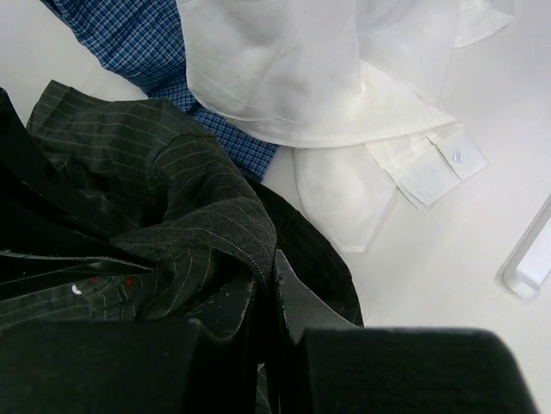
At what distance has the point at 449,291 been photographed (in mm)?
374

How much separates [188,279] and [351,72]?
0.305 m

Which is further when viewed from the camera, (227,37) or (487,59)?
(487,59)

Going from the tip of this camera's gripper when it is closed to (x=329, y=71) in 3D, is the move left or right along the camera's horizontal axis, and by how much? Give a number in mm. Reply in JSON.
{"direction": "right", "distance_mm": 58}

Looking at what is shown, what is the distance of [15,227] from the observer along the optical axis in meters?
0.117

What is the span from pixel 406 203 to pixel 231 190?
25.7 centimetres

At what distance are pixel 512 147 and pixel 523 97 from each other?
0.070 meters

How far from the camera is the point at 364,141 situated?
389mm

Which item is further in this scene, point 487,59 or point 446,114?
point 487,59

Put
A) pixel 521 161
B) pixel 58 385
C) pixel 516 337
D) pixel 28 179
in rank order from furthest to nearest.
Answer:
pixel 521 161, pixel 516 337, pixel 28 179, pixel 58 385

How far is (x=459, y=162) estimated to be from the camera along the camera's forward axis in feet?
1.311

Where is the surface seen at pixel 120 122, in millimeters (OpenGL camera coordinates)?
(-144, 81, -311)

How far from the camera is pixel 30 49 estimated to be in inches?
17.31

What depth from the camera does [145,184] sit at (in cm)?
30.7

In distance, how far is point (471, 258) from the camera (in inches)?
15.00

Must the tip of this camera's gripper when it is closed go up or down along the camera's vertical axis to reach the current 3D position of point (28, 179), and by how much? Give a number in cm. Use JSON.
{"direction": "up", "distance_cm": 3.1}

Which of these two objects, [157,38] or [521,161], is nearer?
[157,38]

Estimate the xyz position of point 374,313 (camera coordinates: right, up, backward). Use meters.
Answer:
(0.110, -0.114, -0.371)

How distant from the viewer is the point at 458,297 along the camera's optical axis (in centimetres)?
37.3

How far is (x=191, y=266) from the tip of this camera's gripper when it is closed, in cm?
4.8

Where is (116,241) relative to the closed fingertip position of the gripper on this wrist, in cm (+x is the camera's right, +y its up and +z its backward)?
(-7.5, 0.5, -1.8)

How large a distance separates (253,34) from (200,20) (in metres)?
0.035

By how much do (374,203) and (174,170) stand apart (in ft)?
0.766

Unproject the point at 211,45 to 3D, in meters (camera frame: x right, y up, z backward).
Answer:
(-0.044, 0.112, -0.228)

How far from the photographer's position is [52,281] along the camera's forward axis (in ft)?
0.553

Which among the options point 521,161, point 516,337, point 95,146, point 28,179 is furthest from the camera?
point 521,161

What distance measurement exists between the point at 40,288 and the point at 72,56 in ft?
1.272
